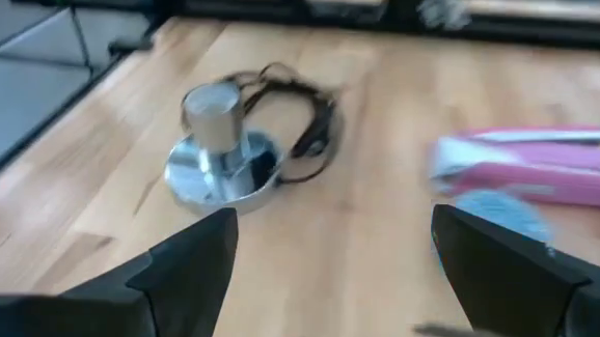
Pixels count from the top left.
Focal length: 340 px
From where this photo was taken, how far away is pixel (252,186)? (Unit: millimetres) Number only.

273

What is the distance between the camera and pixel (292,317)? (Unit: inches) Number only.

8.6

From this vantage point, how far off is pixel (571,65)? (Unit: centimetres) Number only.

44.6

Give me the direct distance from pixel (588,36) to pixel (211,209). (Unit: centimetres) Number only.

53.8

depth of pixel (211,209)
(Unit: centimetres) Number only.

27.1

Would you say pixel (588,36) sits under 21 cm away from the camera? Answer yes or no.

no

